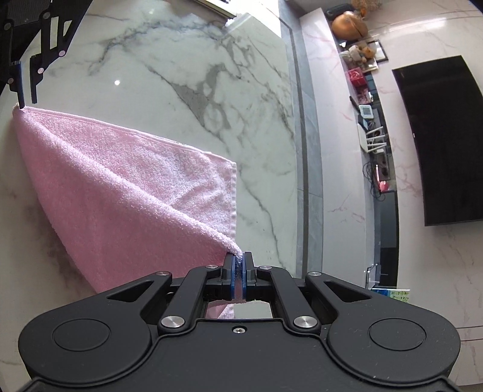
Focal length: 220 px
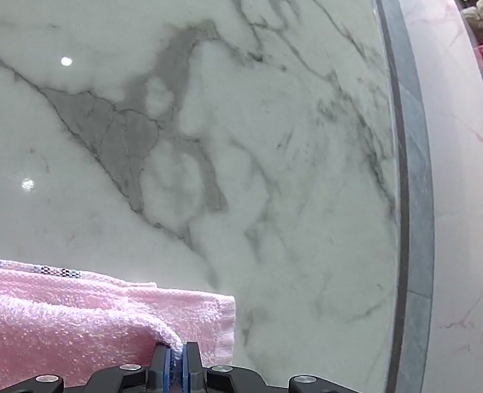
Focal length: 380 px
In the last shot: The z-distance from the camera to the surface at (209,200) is 0.23 m.
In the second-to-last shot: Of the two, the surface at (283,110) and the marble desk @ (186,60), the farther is the surface at (283,110).
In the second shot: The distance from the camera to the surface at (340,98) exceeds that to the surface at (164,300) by 0.15 m.
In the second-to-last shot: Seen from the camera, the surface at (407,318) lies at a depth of 0.05 m.
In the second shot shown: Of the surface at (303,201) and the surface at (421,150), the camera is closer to the surface at (303,201).
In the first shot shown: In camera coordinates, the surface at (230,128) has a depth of 0.37 m.
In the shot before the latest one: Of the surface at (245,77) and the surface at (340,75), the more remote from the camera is the surface at (340,75).
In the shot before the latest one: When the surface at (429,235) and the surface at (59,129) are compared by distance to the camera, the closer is the surface at (59,129).
